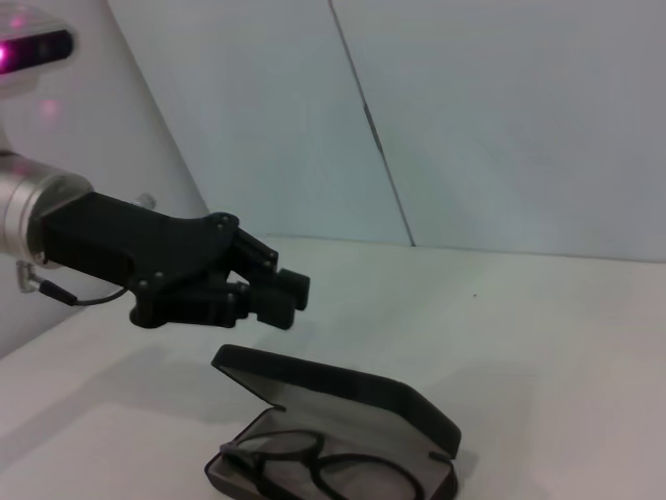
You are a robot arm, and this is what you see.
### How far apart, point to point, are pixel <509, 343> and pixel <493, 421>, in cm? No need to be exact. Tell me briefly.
distance from pixel <509, 343> to pixel <493, 421> is roughly 8 cm

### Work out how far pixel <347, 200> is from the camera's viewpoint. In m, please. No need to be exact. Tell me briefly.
In this image, the depth of pixel <347, 200> is roughly 0.70 m.

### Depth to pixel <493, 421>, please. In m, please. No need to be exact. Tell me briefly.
Pixel <493, 421> is at a depth of 0.40 m.

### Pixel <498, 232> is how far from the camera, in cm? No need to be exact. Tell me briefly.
The camera is separated from pixel <498, 232> by 58 cm.

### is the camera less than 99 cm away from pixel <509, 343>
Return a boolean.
True

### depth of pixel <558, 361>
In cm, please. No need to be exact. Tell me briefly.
In camera coordinates, pixel <558, 361> has a depth of 43 cm.

